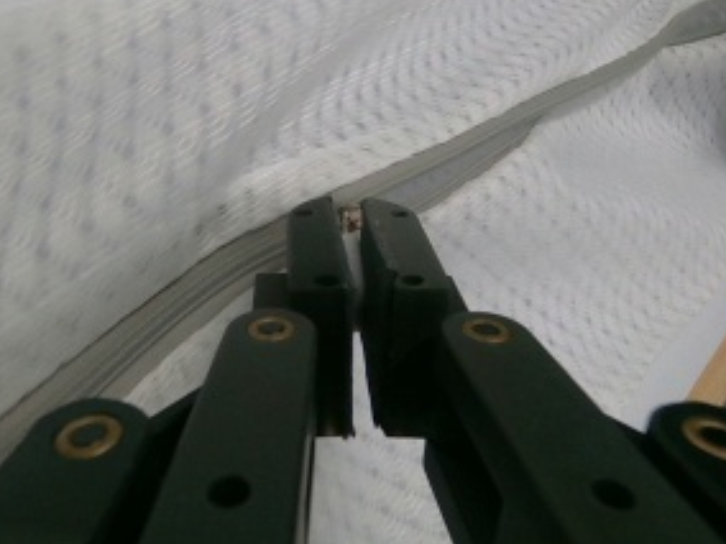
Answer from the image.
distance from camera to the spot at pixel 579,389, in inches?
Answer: Looks like 2.6 in.
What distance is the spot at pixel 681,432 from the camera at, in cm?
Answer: Roughly 6.5 cm from the viewpoint.
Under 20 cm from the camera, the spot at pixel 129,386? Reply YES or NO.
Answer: YES.
